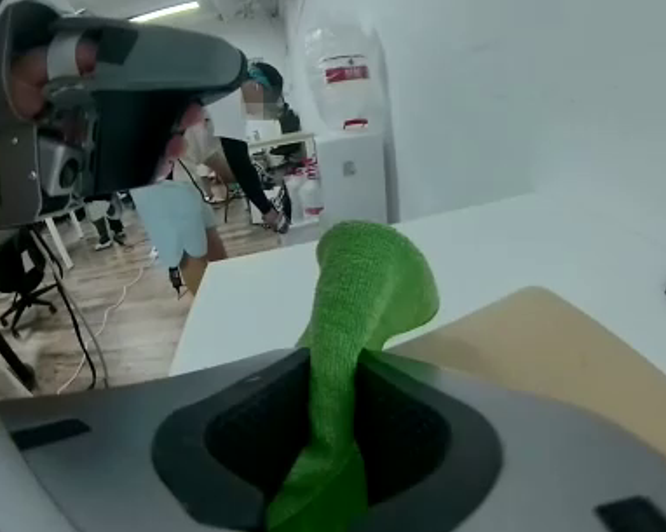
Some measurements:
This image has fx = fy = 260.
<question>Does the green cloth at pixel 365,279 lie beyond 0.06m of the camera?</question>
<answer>Yes.</answer>
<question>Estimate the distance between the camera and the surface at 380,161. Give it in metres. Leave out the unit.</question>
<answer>1.06</answer>
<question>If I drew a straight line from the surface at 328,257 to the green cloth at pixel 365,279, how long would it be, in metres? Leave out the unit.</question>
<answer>0.02</answer>
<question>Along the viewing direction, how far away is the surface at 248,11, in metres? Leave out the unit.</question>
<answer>3.33</answer>
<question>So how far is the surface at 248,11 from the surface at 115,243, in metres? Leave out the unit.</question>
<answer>4.54</answer>
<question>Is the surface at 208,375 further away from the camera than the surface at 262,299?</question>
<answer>No.</answer>
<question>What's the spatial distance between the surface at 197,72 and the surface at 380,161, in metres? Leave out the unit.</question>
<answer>1.06</answer>
